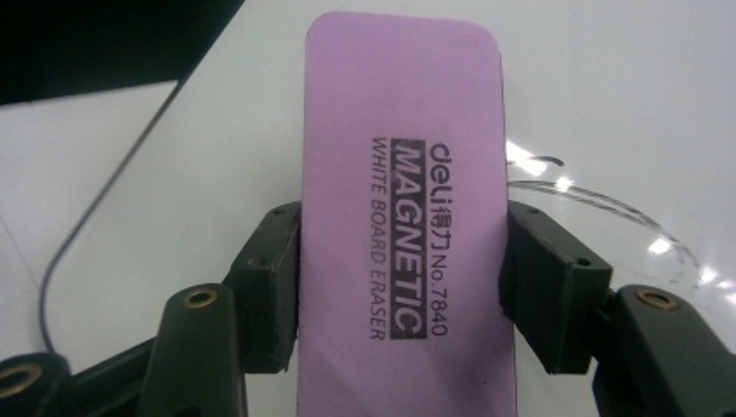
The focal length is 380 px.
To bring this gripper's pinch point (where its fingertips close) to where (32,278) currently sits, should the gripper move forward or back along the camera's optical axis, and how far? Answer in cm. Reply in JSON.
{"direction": "forward", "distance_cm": 10.1}

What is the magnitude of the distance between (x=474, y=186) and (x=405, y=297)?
31mm

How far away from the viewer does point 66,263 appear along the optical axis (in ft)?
0.738

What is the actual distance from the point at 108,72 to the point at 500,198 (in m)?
0.410

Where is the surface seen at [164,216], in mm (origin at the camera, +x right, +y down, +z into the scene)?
(-137, 6, 254)

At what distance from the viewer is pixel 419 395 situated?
0.085 meters

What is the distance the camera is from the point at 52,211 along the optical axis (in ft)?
0.809

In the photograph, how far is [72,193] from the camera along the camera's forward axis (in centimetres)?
26.0

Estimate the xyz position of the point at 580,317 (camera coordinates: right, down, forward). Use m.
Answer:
(0.040, 0.020, 0.070)

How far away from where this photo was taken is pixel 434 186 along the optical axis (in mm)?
89

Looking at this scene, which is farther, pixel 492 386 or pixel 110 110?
pixel 110 110

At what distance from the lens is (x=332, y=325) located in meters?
0.085

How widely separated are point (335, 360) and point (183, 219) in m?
0.207

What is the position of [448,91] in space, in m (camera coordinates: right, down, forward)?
(0.020, -0.028, 0.091)

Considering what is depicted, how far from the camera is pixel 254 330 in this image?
71 millimetres

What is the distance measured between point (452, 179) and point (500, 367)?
0.149ft

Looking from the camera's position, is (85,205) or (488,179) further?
(85,205)

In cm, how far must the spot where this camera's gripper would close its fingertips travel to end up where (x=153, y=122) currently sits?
31.0

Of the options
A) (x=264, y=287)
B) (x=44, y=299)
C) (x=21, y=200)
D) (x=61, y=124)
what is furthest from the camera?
(x=61, y=124)

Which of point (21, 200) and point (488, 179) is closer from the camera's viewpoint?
point (488, 179)

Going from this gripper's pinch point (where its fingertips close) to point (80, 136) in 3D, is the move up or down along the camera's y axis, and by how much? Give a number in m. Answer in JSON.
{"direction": "up", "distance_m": 0.063}

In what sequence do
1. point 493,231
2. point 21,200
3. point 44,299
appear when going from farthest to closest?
point 21,200 > point 44,299 > point 493,231

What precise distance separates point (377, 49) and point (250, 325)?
0.226 feet

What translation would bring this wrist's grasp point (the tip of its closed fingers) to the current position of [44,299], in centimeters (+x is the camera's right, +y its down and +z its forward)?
(-18.8, 4.4, 9.5)

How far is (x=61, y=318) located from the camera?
0.665 ft

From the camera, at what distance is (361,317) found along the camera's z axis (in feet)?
0.282

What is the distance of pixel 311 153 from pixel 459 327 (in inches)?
2.10
